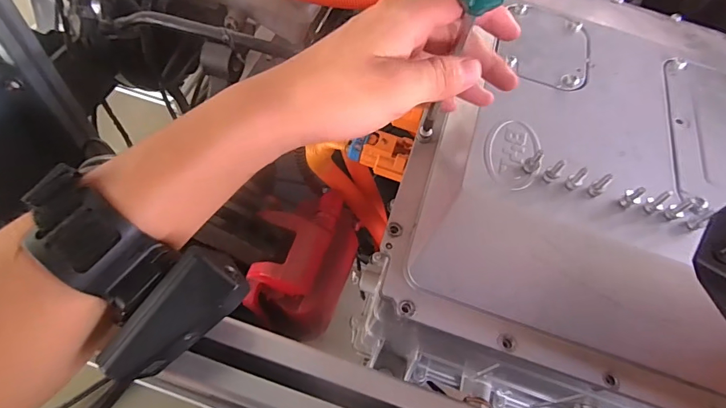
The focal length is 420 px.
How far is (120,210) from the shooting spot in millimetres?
190

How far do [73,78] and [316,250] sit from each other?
43.7 cm

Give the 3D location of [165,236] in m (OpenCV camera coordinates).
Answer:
(-0.098, 0.016, 0.210)

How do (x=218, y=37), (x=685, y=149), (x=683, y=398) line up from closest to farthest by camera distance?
(x=683, y=398)
(x=685, y=149)
(x=218, y=37)

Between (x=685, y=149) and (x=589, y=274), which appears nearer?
(x=589, y=274)

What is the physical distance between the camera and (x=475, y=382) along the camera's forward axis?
1.136ft

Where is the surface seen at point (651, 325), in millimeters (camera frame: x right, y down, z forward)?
(170, 72, 250)

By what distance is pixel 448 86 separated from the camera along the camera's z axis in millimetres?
220

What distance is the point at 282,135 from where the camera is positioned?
214 millimetres

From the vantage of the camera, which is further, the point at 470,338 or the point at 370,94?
the point at 470,338

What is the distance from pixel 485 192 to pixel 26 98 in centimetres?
55.5

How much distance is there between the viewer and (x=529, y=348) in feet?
0.796

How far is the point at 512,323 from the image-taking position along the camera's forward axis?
0.810 feet

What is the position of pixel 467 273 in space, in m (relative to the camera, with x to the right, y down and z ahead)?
(0.063, 0.042, 0.257)

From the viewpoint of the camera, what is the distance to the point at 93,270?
0.614ft

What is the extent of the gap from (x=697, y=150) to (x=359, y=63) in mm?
273

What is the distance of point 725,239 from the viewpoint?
0.158 meters

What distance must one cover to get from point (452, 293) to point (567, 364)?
7.4 cm

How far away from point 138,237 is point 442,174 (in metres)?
0.184

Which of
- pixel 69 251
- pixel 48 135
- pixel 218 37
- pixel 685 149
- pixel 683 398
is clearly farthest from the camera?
pixel 48 135

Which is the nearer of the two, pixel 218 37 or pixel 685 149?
pixel 685 149

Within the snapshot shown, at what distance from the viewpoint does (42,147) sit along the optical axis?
539 mm

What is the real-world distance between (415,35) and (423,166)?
0.104m
